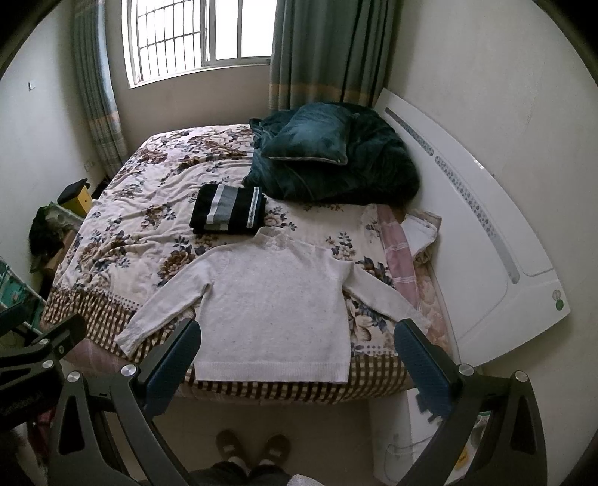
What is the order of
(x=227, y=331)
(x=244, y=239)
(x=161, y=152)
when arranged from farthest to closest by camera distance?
(x=161, y=152) > (x=244, y=239) > (x=227, y=331)

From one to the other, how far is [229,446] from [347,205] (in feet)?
4.071

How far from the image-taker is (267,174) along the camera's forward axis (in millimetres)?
1030

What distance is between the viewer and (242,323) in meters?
0.662

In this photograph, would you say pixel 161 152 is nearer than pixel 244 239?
No

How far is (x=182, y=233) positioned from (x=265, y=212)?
0.367 meters

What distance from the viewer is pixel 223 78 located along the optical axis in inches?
55.01

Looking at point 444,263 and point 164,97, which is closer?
point 444,263

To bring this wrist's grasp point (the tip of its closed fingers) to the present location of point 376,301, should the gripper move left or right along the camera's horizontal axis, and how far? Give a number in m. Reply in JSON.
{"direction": "right", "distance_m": 0.273}

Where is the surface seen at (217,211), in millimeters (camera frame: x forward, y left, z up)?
(854, 309, 172)

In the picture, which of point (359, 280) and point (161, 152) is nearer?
point (359, 280)

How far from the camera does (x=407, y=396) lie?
26.11 inches

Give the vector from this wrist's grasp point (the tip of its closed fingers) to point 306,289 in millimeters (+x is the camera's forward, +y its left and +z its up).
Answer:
(627, -31, -75)

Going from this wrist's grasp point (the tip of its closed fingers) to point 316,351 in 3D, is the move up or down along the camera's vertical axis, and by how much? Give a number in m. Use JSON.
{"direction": "down", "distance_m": 0.242}

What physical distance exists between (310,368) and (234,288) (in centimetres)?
35.5

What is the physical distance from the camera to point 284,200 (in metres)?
1.035

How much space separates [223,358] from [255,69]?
1924 mm

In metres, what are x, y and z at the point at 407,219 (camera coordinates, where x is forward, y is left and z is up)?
(0.991, -0.523, 0.171)

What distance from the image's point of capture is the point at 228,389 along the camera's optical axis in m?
0.559

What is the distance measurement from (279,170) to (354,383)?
2.930 feet

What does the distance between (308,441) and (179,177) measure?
1478 mm

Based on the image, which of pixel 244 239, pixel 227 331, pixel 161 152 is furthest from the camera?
pixel 161 152

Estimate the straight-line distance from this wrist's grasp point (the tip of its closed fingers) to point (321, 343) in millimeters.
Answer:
562

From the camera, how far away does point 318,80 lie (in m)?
1.368

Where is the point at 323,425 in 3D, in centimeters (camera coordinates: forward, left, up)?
(84.3, -12.4, -78.1)

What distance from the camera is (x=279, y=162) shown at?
0.992m

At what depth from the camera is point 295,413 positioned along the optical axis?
2.866ft
